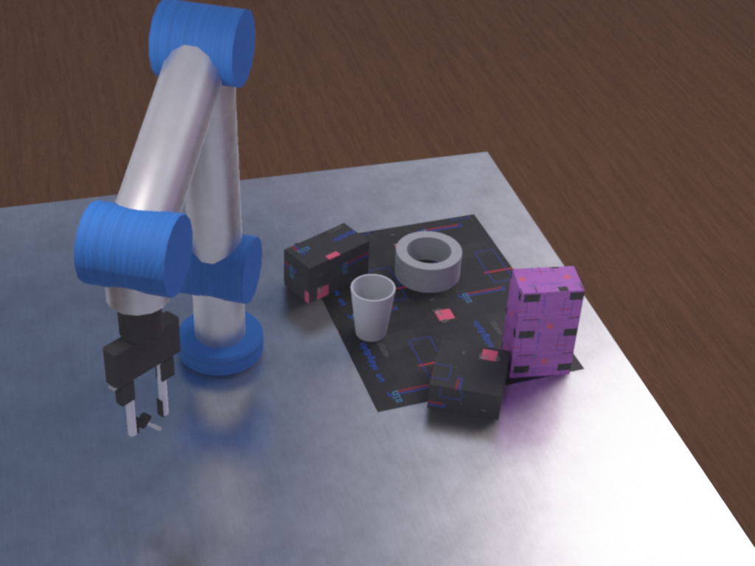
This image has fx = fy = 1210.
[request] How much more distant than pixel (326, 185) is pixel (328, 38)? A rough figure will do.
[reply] 2.1 meters
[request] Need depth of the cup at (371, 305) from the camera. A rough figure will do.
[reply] 1.9 meters
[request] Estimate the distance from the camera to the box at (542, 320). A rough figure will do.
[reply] 1.8 meters
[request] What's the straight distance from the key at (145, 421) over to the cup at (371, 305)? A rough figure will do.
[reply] 0.4 meters
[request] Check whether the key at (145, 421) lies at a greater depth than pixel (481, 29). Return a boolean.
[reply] false
